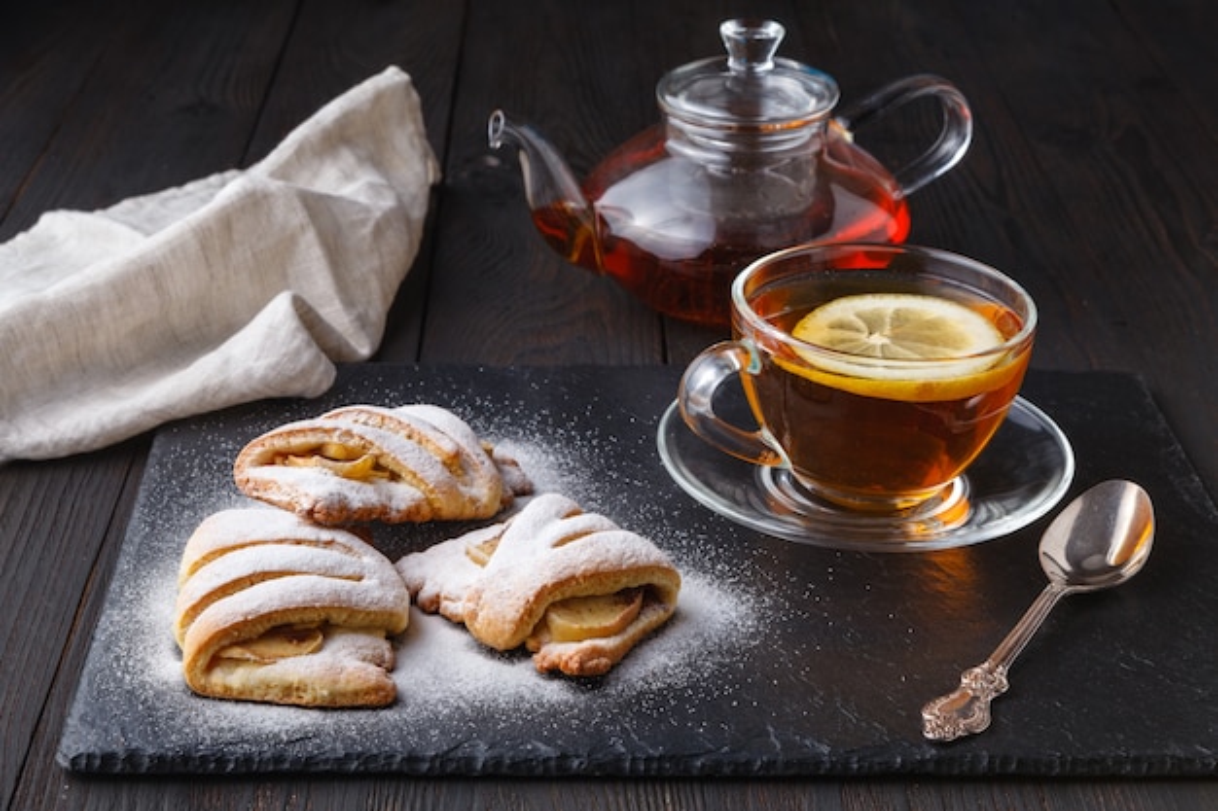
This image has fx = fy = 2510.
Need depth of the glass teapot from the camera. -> In camera coordinates, the glass teapot has a depth of 97.2cm.
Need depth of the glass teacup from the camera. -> In camera coordinates, the glass teacup has a depth of 81.1cm.
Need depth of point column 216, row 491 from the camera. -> In camera coordinates, point column 216, row 491 has a depth of 87.7cm.
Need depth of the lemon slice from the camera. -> In camera coordinates, the lemon slice has a depth of 83.6cm.
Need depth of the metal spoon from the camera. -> In camera coordinates, the metal spoon has a depth of 82.1cm.
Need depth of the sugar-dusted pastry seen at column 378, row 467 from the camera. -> In camera coordinates, the sugar-dusted pastry seen at column 378, row 467 has a depth of 84.6cm.
